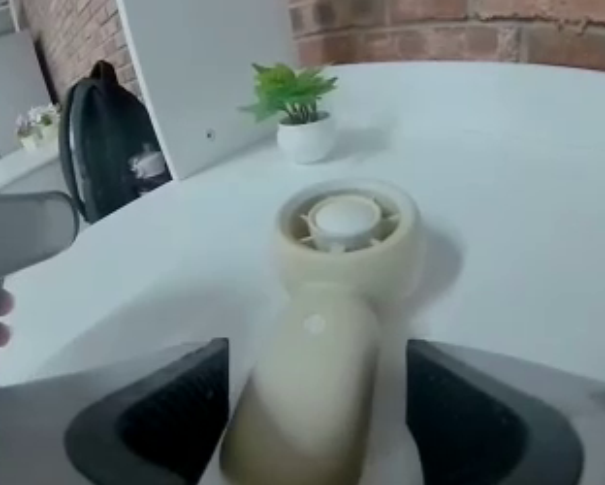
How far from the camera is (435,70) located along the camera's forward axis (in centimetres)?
29.4

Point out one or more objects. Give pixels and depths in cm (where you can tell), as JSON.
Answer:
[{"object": "fan", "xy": [348, 227], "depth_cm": 12.7}, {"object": "counter", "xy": [604, 282]}]

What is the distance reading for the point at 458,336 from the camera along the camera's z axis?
0.411 feet

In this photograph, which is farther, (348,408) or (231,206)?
(231,206)

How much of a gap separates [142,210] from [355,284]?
0.25 m

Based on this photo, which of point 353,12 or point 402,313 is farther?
point 353,12

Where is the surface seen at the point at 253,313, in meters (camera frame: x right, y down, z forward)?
(-0.027, 0.039, 0.159)

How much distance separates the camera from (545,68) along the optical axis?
22.1 cm

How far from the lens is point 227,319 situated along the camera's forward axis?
15.8 centimetres

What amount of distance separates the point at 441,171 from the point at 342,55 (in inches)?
12.28

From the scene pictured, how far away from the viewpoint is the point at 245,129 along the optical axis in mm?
374

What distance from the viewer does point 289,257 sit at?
127mm

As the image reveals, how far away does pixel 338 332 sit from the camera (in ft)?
0.34

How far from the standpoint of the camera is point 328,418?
0.285ft

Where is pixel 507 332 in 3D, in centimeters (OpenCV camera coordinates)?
(9.5, 4.4, 12.0)

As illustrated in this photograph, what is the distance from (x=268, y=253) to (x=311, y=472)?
5.39 inches

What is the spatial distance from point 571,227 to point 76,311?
0.34 m

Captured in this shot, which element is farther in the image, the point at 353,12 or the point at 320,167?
the point at 353,12
